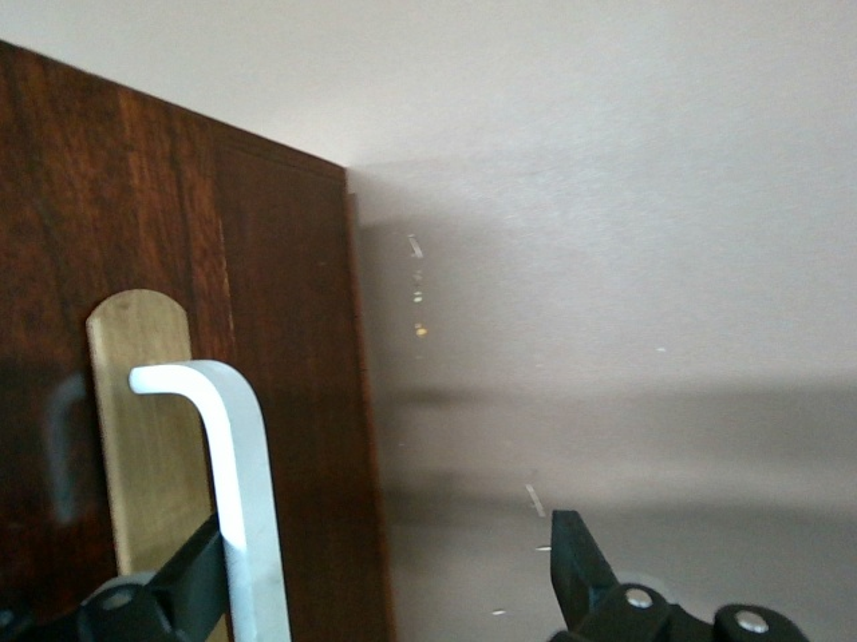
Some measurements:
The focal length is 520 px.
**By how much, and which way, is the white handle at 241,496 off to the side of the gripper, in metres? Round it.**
Left: 0.04 m.

